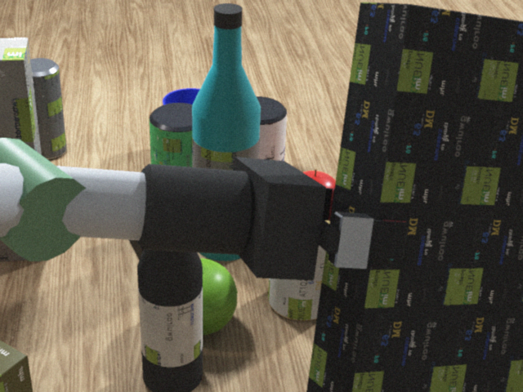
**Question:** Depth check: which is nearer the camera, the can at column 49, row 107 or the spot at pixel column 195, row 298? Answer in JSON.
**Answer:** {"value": "spot at pixel column 195, row 298"}

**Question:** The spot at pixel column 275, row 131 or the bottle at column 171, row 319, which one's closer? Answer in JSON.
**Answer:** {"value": "bottle at column 171, row 319"}

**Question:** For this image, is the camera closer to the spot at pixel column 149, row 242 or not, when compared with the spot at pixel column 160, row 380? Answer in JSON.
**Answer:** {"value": true}

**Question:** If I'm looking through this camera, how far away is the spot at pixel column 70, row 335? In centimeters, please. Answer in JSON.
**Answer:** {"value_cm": 93.2}

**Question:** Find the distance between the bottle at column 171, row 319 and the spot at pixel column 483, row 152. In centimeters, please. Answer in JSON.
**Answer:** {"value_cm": 36.2}

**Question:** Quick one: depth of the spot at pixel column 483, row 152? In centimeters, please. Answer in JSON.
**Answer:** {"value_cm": 56.3}

